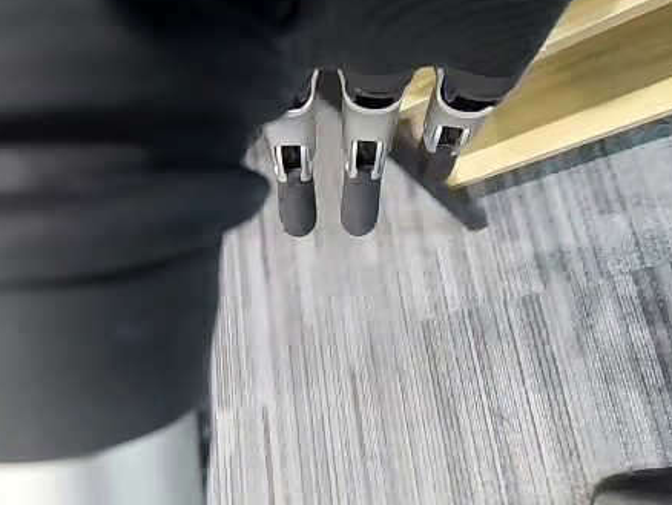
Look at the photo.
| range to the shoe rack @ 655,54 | 43.8 centimetres |
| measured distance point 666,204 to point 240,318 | 61.9 centimetres |
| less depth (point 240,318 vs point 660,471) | point 660,471 |
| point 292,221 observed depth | 15.7 centimetres |
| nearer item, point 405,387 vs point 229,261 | point 405,387 |
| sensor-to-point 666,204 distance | 51.3 centimetres |
